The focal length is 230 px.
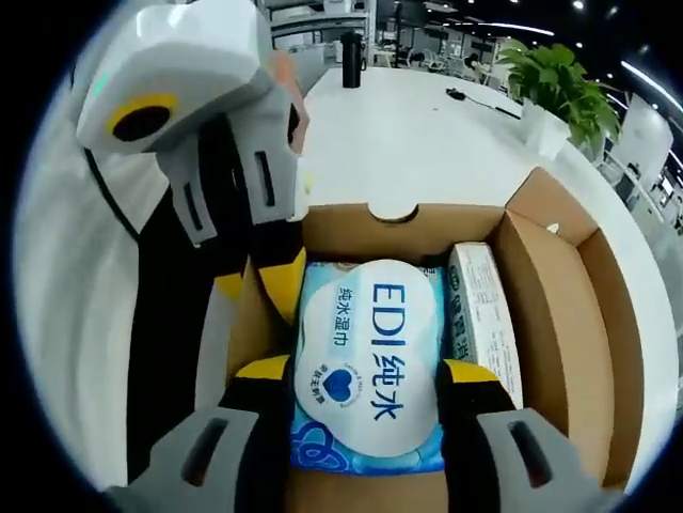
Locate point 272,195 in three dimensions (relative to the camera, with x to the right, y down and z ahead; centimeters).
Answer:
(-3.9, -3.0, 9.5)

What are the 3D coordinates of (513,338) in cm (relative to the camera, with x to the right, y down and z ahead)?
(8.9, 4.4, 10.1)

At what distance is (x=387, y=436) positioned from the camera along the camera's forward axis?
3.17 inches

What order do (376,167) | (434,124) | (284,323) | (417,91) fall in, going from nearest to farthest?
(284,323), (376,167), (434,124), (417,91)

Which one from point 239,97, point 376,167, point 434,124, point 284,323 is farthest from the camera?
point 434,124

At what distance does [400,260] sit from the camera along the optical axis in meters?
0.15

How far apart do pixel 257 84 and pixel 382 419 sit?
0.504 feet

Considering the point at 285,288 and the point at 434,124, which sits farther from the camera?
the point at 434,124

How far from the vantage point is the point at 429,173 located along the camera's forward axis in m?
0.30

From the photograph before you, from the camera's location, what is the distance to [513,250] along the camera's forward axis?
0.382 feet

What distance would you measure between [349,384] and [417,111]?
59.7 centimetres

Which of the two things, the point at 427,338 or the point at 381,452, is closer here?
the point at 381,452

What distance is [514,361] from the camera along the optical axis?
0.305ft

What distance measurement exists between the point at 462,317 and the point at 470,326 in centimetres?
1.1

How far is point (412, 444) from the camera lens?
7.7 cm

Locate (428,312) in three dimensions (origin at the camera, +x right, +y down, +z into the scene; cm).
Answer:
(3.8, 2.8, 11.7)

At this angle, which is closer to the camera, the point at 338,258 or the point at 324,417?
the point at 324,417

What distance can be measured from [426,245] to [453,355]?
0.07m

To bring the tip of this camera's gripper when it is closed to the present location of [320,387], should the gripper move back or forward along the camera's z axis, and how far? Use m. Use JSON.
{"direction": "back", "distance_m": 0.032}

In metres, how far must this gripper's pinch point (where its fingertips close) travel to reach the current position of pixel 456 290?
0.06

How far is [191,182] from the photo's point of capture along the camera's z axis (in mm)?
88

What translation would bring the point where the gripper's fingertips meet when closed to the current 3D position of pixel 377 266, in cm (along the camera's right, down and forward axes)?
(0.0, -5.2, 0.8)

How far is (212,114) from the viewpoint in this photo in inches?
2.69

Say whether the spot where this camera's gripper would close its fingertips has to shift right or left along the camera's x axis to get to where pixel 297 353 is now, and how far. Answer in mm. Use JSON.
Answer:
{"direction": "left", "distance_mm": 43}

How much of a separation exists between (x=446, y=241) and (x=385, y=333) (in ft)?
0.24

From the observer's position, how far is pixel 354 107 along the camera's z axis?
1.551ft

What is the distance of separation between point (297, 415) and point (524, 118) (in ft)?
2.43
